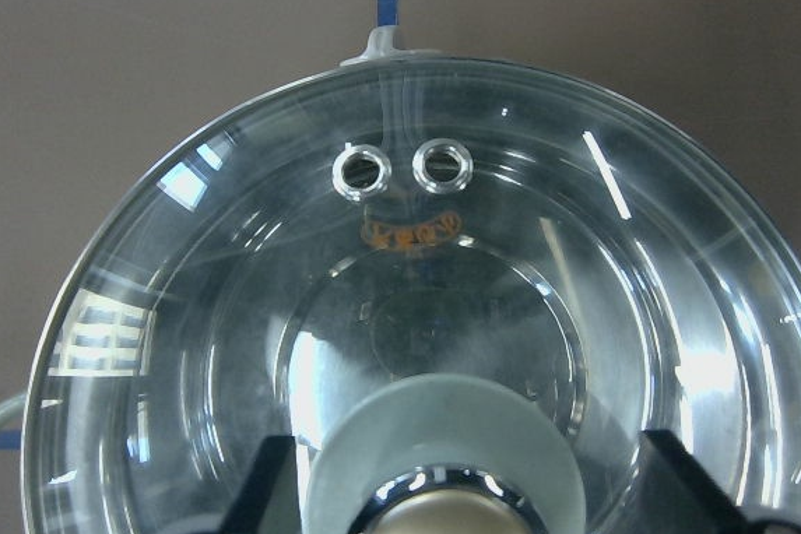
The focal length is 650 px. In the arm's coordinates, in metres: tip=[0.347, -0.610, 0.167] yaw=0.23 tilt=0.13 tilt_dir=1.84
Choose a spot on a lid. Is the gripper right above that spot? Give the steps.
Lid: pixel (506, 274)
Where the gripper would land: (464, 453)
Error right in the image ≈ 0.027 m
Error up in the image ≈ 0.037 m
Image right, in the arm's axes = (cos(yaw), sin(yaw)) = (cos(0.23), sin(0.23)) = (0.974, 0.228)
Image up, in the arm's axes = (-sin(yaw), cos(yaw)) = (-0.228, 0.974)
Move = error right × image right + error up × image up = 0.027 × (0.974, 0.228) + 0.037 × (-0.228, 0.974) = (0.018, 0.042) m
Target = tip + move = (0.347, -0.610) + (0.018, 0.042) = (0.365, -0.568) m
Distance to move = √(0.018² + 0.042²) = 0.046 m
Lined up (within 0.02 m)? 0.046 ≥ 0.02, so no
